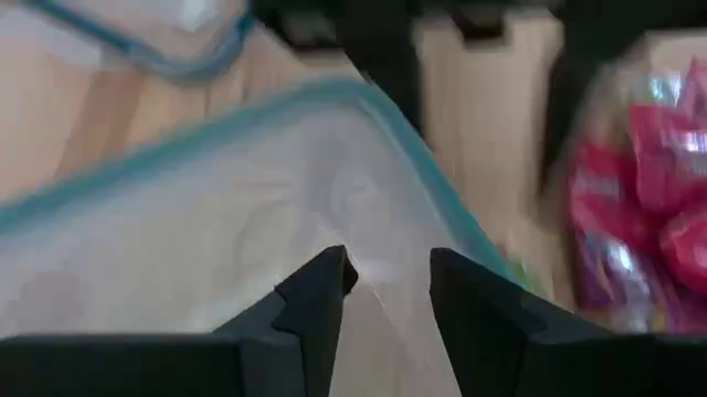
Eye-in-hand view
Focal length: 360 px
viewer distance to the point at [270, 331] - 57 millimetres.
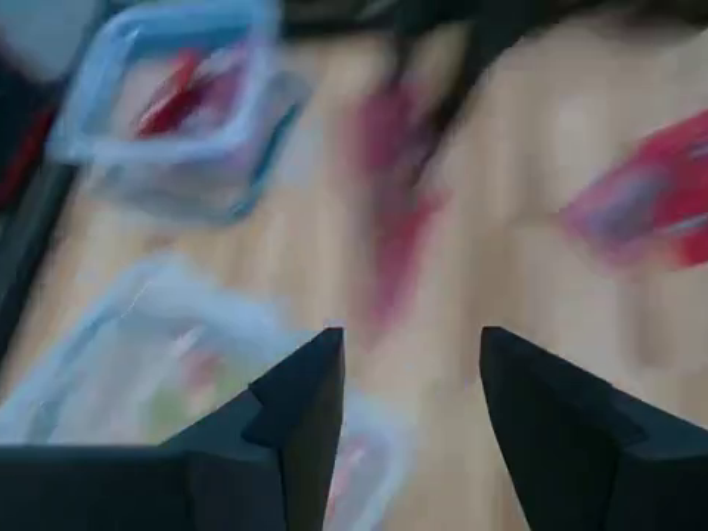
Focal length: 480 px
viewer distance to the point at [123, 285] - 334 millimetres.
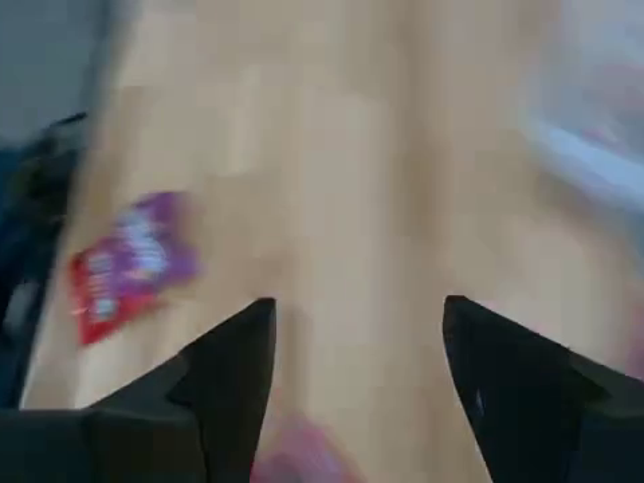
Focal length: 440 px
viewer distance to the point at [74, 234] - 378 millimetres.
